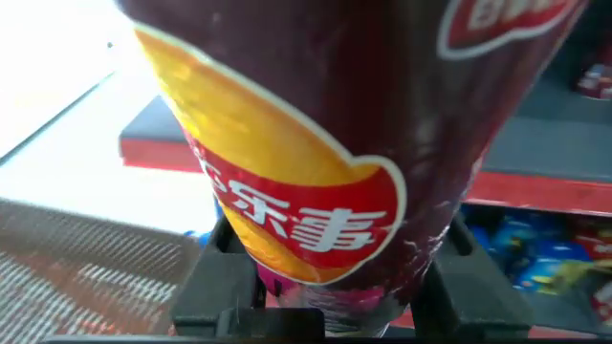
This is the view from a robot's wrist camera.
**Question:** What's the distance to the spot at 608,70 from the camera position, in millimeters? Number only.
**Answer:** 494

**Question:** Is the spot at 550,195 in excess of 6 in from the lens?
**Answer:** yes

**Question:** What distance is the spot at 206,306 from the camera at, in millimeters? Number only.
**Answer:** 68

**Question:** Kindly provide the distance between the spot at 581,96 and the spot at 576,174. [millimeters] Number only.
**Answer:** 245

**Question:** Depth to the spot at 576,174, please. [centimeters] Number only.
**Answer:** 37.8

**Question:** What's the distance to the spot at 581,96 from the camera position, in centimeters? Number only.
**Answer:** 52.6

